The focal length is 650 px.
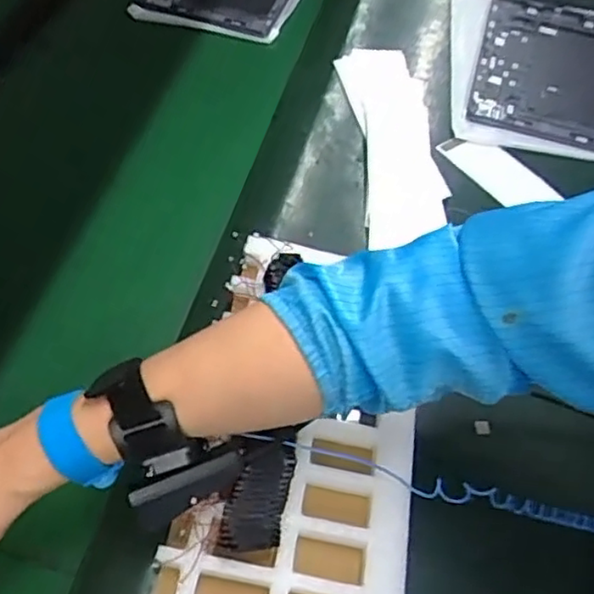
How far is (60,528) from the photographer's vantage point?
0.42 meters

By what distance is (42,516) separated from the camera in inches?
16.60

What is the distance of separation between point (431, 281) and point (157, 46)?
1.932 ft

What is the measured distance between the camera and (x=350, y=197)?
61.0cm

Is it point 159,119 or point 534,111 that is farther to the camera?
point 159,119

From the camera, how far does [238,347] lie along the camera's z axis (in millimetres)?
350

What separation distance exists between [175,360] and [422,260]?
0.14 m

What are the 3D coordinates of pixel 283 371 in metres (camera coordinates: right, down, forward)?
(-0.007, 0.041, 0.357)

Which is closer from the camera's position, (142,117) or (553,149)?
(553,149)

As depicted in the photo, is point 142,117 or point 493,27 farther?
point 142,117

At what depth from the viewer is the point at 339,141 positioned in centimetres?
64.5

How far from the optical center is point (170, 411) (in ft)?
1.15

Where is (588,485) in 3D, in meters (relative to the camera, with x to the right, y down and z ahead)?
(0.215, 0.139, 0.474)

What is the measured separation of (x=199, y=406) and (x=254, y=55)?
0.53 meters

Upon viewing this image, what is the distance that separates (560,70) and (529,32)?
0.265 ft

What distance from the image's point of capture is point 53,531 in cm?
42.4

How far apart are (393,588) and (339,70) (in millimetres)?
536

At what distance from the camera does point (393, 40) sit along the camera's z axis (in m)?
0.75

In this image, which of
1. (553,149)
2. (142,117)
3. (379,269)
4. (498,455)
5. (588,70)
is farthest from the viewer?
(142,117)

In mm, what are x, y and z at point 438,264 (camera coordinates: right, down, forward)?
(72, -17, 329)

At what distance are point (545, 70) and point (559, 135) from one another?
0.11m

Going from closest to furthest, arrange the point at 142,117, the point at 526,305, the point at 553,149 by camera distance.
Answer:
the point at 526,305 < the point at 553,149 < the point at 142,117

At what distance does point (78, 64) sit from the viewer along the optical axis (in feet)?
2.71
